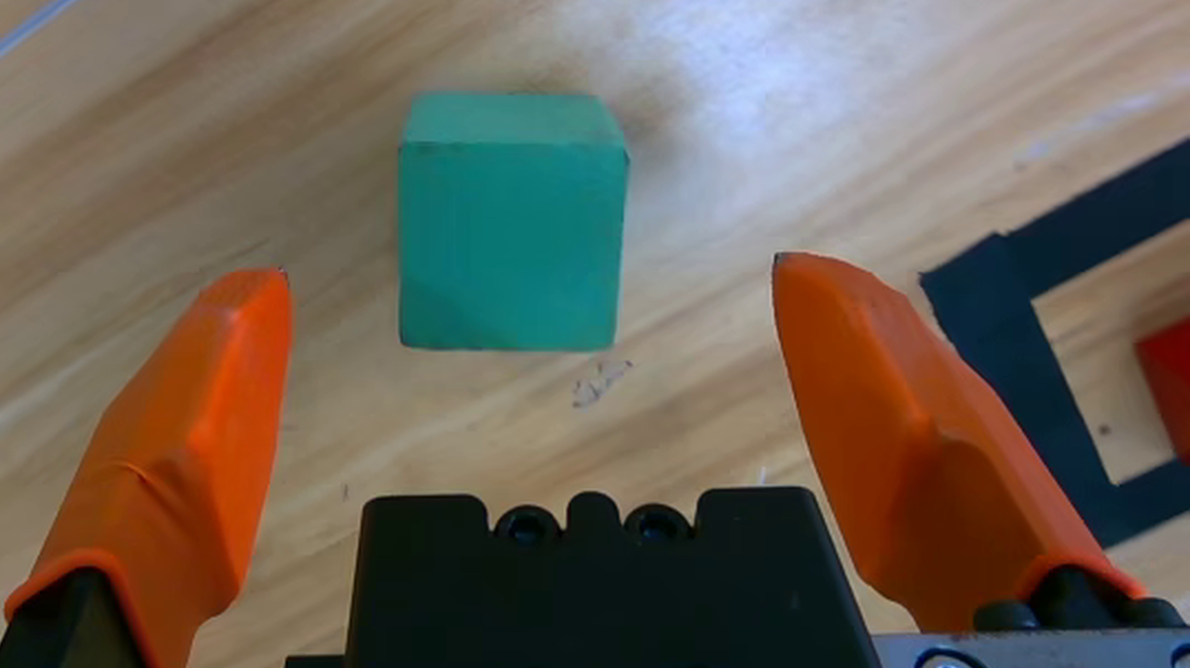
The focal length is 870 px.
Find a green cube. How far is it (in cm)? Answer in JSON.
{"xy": [509, 222], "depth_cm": 15.4}
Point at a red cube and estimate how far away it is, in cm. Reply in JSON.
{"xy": [1168, 381], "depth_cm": 20.4}
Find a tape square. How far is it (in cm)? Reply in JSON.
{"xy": [1080, 262], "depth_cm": 20.0}
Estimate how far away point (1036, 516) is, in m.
0.086
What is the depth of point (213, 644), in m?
0.244
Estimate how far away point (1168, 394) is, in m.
0.207
